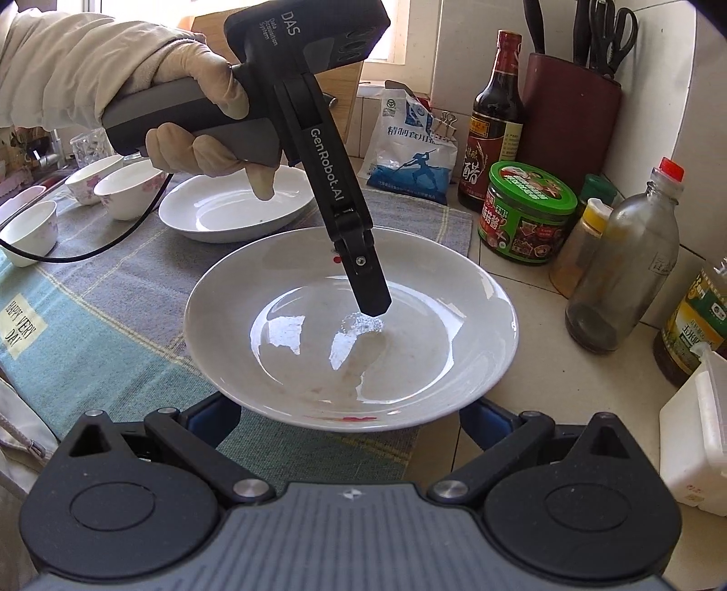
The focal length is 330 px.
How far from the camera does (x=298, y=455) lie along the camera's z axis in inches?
6.95

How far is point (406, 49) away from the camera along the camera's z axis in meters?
0.463

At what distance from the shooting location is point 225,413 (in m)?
0.113

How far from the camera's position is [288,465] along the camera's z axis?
0.172 m

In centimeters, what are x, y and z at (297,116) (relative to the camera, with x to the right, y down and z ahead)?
(-2.3, -8.5, 12.9)

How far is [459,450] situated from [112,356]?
0.257 m

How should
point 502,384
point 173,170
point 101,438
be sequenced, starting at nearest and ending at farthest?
point 101,438, point 173,170, point 502,384

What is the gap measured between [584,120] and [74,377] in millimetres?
572

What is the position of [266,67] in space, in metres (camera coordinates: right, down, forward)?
(-0.041, -0.118, 0.128)

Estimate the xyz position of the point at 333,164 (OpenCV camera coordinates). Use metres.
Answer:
(-0.008, -0.061, 0.131)

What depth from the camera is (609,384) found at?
0.712 ft

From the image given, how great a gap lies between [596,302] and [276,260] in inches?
9.69

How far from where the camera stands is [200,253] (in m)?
0.314

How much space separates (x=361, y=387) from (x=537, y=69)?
16.28 inches

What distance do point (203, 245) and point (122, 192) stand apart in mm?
138

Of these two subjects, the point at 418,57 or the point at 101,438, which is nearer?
the point at 101,438

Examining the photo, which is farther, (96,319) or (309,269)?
(96,319)

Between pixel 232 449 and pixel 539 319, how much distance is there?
26.4 centimetres

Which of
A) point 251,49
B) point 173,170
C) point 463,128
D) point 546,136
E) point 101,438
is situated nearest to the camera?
point 101,438

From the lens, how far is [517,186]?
0.297m

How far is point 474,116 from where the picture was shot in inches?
13.58

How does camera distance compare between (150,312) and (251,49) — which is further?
(150,312)

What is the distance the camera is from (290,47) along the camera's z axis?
0.125m
